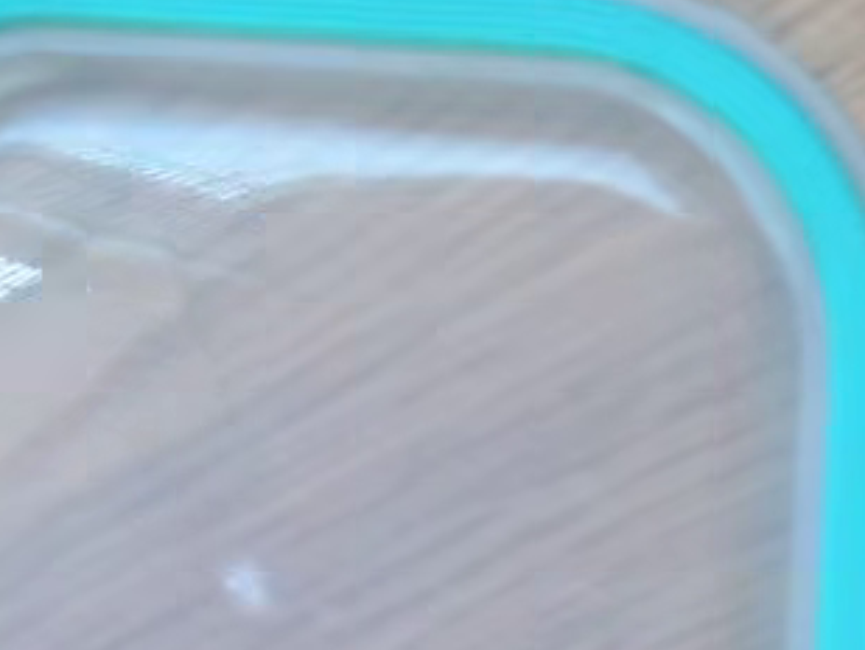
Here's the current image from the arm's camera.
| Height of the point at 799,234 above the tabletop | 0.0 centimeters |
